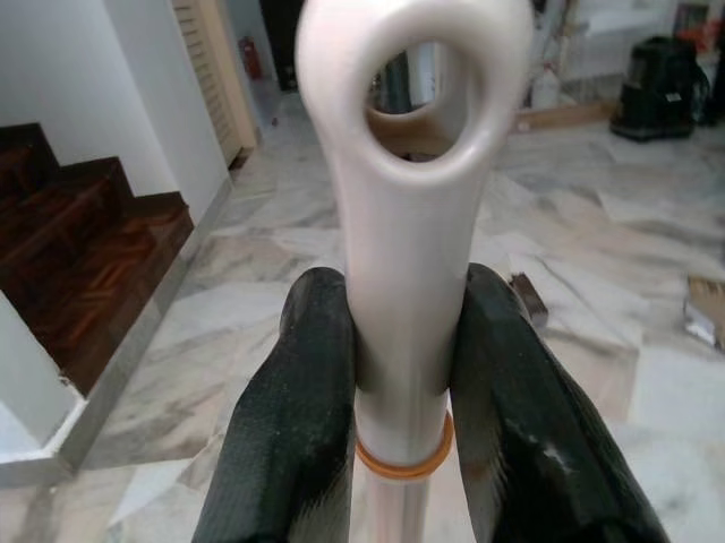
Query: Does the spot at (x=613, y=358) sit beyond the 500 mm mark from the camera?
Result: yes
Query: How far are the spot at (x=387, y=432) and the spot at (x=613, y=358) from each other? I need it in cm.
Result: 114.4 cm
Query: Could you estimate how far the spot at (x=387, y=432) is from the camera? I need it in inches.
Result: 3.8 in
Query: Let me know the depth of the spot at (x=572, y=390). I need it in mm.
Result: 71 mm
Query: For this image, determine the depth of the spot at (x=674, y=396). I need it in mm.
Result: 966 mm
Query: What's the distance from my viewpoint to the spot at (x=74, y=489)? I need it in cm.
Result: 101.2 cm
